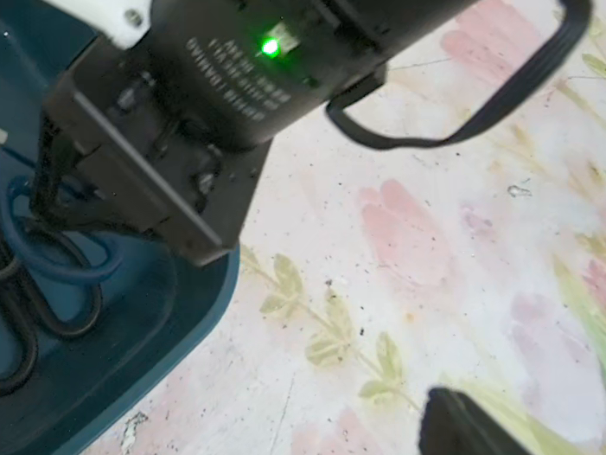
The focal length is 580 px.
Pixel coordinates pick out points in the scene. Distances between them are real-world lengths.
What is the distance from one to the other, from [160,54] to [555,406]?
0.319 meters

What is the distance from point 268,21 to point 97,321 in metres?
0.193

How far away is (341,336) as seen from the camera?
347 millimetres

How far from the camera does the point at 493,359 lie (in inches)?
15.11

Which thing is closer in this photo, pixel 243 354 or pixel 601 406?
pixel 243 354

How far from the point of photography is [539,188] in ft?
1.492

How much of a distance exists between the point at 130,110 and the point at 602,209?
1.327 feet

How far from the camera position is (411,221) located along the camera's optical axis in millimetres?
397

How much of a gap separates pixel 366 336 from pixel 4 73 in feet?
0.821

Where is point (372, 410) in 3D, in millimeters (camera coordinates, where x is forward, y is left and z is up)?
(340, -30, -84)

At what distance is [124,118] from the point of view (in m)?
0.151

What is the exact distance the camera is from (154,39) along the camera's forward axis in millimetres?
154

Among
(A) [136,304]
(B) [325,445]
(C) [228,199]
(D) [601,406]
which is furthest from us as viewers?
(D) [601,406]

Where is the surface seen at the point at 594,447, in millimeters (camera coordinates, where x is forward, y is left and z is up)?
(391, -150, -105)

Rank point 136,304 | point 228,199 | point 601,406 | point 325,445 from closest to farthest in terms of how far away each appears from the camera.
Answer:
point 228,199 < point 136,304 < point 325,445 < point 601,406

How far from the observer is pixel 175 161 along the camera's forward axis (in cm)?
16.0

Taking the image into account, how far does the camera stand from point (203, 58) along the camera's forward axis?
151mm

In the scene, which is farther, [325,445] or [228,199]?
[325,445]

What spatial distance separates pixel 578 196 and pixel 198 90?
1.240ft

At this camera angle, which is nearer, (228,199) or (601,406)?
(228,199)

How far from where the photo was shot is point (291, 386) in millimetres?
324

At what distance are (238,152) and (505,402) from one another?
0.259 m

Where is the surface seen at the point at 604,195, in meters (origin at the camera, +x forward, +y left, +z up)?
(0.477, -0.207, 0.028)
